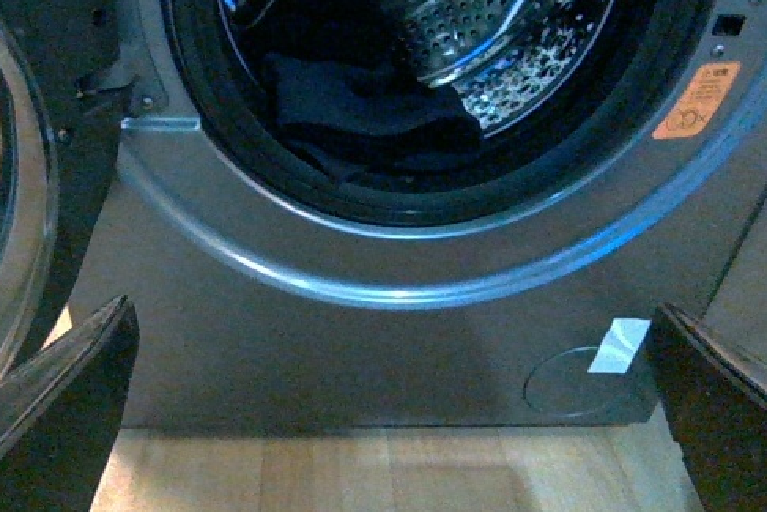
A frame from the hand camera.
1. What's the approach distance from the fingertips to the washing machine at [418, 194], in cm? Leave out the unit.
39.4
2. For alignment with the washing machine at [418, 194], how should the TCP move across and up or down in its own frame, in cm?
right: 6.8 and down: 19.8
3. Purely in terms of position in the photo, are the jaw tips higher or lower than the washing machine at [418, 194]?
lower
